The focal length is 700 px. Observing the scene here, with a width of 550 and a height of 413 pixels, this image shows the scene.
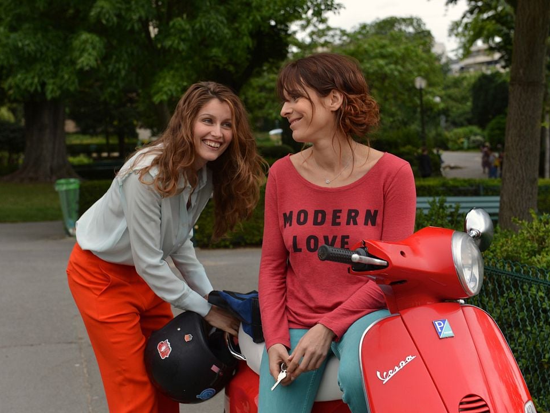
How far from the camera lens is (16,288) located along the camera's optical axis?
784 cm

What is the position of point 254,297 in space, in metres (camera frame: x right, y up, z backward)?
(-0.08, -0.33, -2.51)

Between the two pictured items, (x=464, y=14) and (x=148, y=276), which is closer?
(x=148, y=276)

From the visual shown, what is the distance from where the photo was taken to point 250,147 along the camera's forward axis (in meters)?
2.78

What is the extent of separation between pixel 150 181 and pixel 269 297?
628 mm

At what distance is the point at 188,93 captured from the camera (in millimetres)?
2657

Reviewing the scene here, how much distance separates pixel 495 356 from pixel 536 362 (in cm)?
233

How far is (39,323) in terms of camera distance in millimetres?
6415

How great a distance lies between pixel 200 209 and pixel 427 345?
131cm

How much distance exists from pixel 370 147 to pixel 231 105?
22.8 inches

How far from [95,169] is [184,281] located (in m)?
25.7

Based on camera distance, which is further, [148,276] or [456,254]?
[148,276]

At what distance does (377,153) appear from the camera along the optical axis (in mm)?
2289

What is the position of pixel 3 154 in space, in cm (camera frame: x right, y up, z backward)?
(-1363, 263, -3496)

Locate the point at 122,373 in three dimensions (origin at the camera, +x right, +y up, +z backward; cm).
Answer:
(-59, -65, -271)

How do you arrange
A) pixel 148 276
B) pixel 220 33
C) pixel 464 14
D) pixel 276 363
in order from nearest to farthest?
pixel 276 363 → pixel 148 276 → pixel 220 33 → pixel 464 14

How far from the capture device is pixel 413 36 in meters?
47.6

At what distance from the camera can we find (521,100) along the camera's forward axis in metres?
7.13

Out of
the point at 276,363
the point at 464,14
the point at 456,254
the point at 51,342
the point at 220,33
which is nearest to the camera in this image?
the point at 456,254

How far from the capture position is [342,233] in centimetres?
221

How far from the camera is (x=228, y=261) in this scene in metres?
9.63

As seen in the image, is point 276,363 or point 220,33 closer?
point 276,363

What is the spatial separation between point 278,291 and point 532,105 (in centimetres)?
558
